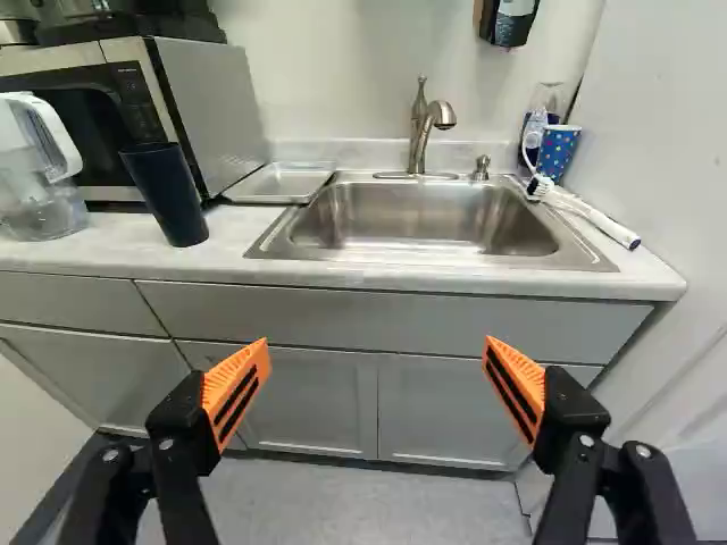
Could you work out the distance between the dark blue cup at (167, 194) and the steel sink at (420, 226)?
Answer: Around 0.591m.
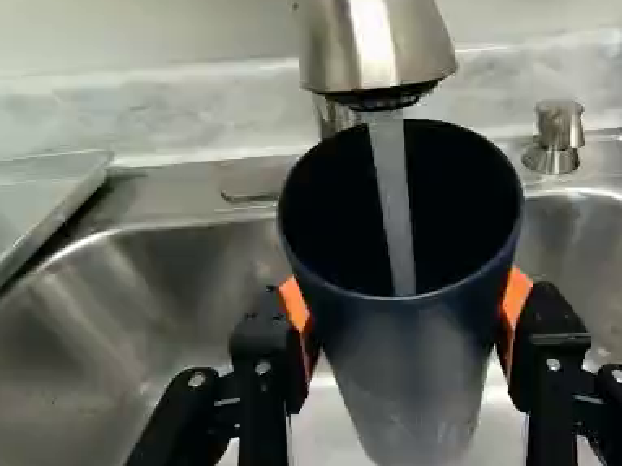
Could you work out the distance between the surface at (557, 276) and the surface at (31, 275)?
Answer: Around 0.422m.
